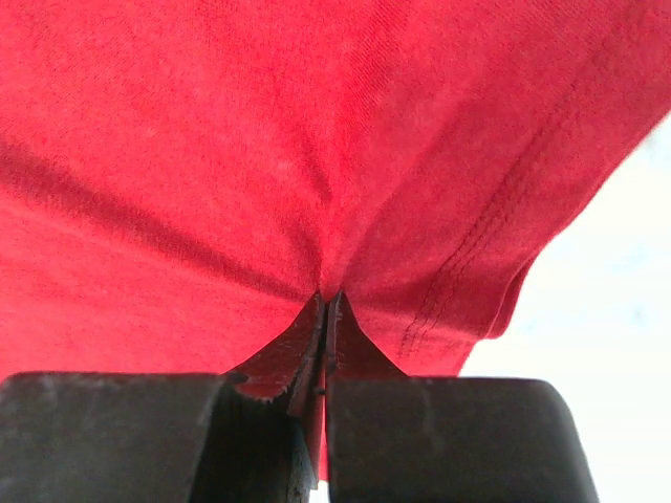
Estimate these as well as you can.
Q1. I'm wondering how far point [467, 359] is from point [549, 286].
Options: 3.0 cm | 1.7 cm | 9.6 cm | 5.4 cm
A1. 5.4 cm

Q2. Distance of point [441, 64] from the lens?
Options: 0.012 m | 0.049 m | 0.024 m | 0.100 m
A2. 0.100 m

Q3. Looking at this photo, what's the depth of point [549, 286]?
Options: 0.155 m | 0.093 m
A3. 0.155 m

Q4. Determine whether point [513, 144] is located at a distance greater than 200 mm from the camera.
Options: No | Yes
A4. No

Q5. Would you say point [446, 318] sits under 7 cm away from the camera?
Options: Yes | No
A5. No

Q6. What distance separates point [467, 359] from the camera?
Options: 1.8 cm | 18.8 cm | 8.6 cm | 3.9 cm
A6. 18.8 cm

